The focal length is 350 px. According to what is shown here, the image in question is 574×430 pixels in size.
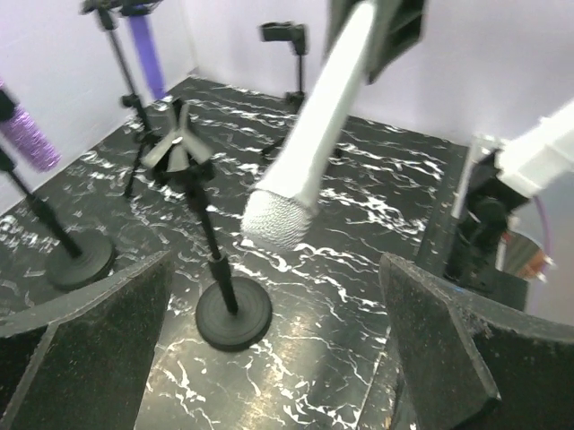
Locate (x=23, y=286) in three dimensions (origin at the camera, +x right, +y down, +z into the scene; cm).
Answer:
(-40.4, 10.8, 54.7)

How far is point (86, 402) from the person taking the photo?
0.267ft

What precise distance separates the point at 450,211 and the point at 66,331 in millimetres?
651

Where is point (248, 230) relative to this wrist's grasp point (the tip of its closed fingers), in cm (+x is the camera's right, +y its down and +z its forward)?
(-1.8, -1.0, 7.6)

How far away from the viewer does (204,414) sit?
0.42 meters

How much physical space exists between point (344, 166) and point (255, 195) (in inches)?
19.87

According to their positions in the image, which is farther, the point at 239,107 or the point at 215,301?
the point at 239,107

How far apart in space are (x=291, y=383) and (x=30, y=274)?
45.0 centimetres

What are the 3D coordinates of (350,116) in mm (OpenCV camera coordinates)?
(162, -235, 815)

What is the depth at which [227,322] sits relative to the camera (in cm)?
48.1

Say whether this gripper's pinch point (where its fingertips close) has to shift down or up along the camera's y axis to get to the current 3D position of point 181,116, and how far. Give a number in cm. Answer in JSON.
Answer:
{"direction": "up", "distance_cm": 9.9}

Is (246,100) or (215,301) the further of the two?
(246,100)

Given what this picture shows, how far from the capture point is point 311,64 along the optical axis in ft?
2.66

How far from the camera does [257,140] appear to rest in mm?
769

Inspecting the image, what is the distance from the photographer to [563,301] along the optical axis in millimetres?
501

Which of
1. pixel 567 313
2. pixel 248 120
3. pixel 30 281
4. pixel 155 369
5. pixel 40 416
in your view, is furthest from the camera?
pixel 248 120

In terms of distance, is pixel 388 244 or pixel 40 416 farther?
pixel 388 244

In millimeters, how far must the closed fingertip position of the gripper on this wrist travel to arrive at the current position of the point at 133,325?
62

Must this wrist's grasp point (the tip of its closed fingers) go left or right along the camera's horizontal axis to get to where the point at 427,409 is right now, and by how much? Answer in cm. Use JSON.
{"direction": "right", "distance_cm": 4.6}

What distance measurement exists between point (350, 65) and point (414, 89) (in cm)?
55.6

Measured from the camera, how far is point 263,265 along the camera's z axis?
55.8cm

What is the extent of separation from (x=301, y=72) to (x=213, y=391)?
0.47 meters

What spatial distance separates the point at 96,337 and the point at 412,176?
0.67 m

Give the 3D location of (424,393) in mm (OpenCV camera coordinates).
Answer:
(44, 53, 106)

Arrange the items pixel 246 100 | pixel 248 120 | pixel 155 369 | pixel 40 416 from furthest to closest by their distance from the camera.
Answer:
pixel 246 100
pixel 248 120
pixel 155 369
pixel 40 416

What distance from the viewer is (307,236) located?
0.59 m

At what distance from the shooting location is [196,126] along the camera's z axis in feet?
2.66
